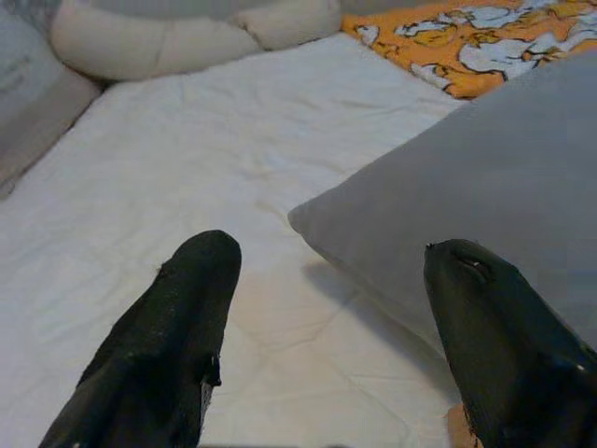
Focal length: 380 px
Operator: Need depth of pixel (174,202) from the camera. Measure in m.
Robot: 0.519 m
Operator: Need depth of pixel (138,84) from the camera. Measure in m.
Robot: 1.007 m
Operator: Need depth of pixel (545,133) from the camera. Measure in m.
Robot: 0.213 m
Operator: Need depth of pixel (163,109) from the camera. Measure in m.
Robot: 0.824 m
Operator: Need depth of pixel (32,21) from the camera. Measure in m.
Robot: 0.899 m
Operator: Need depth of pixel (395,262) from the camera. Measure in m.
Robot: 0.231 m
